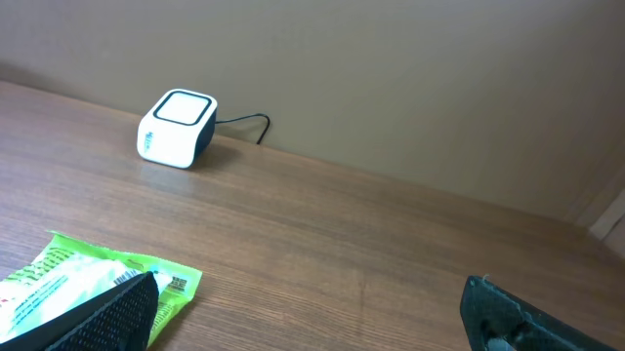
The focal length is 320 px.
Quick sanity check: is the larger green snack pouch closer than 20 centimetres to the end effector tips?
No.
